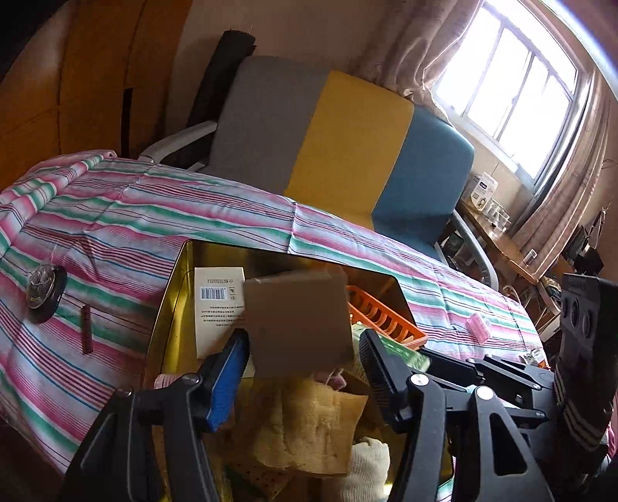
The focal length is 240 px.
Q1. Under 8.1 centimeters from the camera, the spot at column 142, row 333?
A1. No.

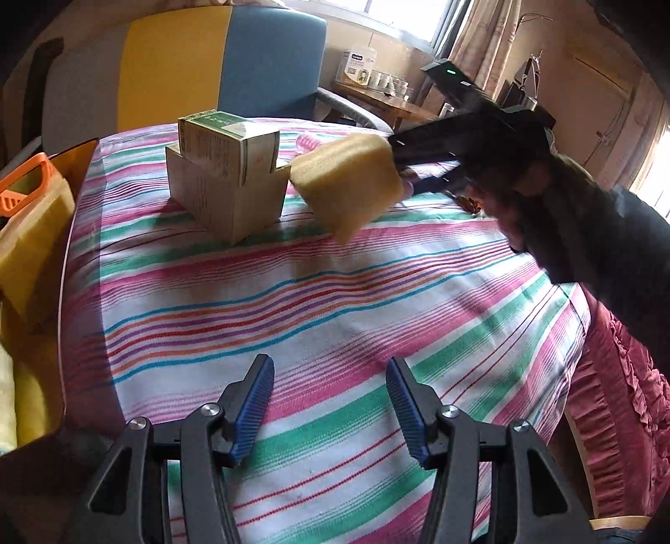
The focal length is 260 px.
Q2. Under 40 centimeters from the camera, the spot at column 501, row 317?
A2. Yes.

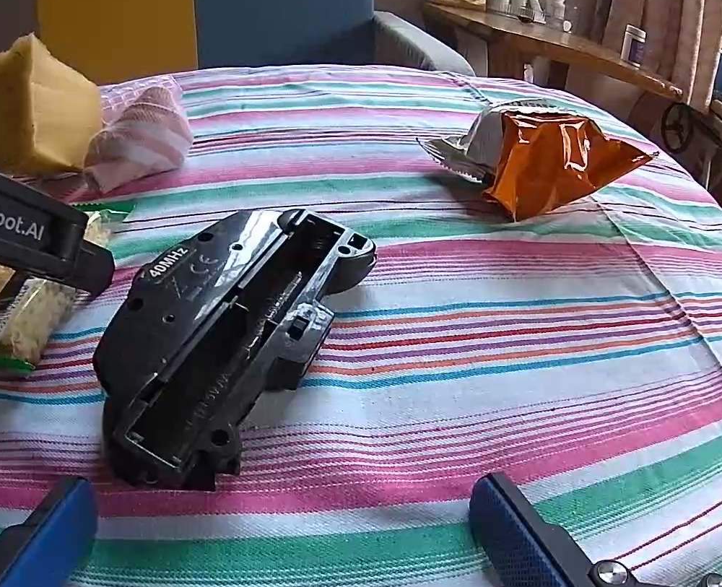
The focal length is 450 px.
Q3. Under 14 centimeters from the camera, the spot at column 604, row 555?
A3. Yes.

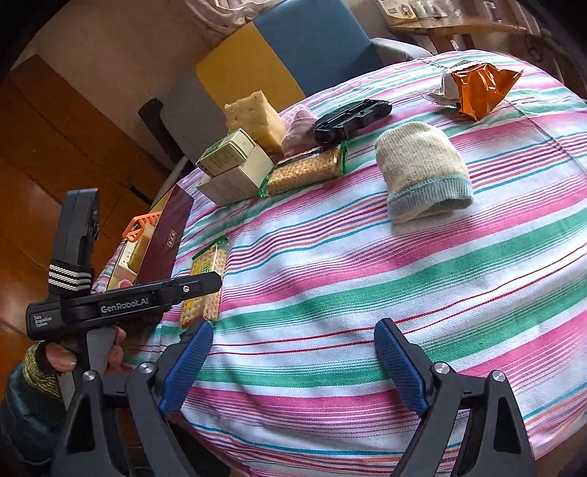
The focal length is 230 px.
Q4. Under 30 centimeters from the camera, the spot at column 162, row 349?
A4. Yes.

